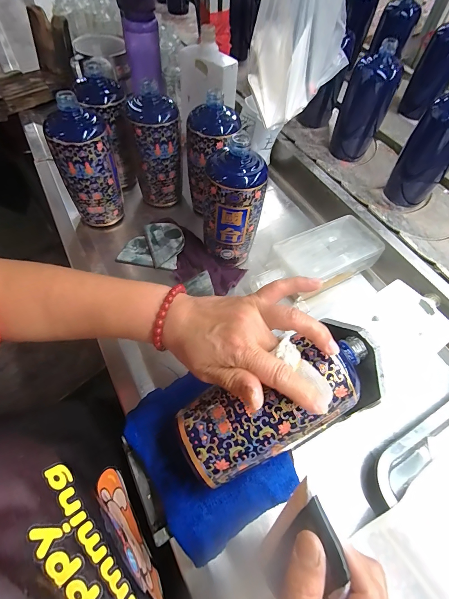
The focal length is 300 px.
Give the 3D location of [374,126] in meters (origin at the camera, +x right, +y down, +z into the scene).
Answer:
(0.300, -0.345, 0.599)

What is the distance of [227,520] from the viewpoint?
27.1 cm

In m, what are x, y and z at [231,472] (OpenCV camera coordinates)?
(0.006, 0.146, 0.253)

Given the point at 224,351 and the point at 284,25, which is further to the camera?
the point at 284,25

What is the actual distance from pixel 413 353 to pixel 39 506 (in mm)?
429

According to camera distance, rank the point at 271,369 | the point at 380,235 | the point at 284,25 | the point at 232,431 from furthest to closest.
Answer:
the point at 380,235 > the point at 284,25 > the point at 232,431 > the point at 271,369

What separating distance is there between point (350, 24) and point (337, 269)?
2.572 feet

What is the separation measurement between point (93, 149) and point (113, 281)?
23.8 cm

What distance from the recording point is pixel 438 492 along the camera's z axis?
33.0cm

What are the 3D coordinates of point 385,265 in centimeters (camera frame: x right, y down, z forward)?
(26.9, -5.7, 50.3)

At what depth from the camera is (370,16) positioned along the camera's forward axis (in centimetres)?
78.8

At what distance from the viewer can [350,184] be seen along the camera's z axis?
58.9 centimetres

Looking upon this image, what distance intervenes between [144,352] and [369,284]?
0.380 metres

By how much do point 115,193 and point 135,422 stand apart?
353mm

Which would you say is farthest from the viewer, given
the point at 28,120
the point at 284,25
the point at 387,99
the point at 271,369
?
the point at 28,120

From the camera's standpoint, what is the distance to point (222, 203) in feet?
1.264

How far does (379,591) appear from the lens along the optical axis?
18.0cm

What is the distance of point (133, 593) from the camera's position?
20.9 cm

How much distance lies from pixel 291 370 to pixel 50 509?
0.193 m

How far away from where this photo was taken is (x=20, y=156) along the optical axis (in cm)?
106.4

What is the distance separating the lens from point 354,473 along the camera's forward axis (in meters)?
0.362

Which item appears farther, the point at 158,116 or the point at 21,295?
the point at 158,116

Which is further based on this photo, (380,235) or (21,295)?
(380,235)
